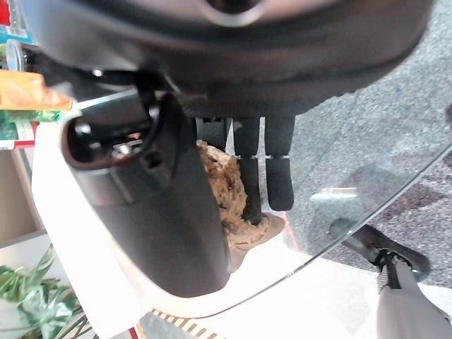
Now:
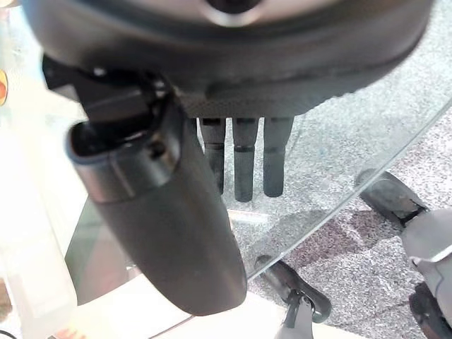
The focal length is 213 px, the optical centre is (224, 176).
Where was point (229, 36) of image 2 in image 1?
on the gripper
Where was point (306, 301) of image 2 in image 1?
[401, 260]
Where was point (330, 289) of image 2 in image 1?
[426, 245]
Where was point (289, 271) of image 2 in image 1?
[373, 232]
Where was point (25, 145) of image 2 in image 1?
hidden
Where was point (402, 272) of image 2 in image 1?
out of view
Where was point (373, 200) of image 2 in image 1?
out of view
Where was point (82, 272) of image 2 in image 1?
hidden
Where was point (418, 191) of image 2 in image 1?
out of view
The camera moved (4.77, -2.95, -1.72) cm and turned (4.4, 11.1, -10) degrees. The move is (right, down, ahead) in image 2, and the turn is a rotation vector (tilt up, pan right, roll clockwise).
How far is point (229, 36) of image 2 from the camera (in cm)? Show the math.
Same point in image 1: it moves with the camera, so can't triangulate
Depth ≈ 4.2 cm
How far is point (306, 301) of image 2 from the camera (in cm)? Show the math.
Same point in image 1: (401, 260)
Lens distortion: small
Corrected for the turn = (401, 260) rotated by (-4.4, -11.1, 10) degrees = (329, 292)
Shift in x = 329 - 306 = 23 px
Pixels from centre = 329 - 224 = 105 px
Depth = (focal length * move right - pixels from centre * move ahead) / shift = (213 * 4.77 - 105 * (-1.72)) / 23 = (1016.01 - (-180.6)) / 23 = 1196.61 / 23 = 52.0 cm
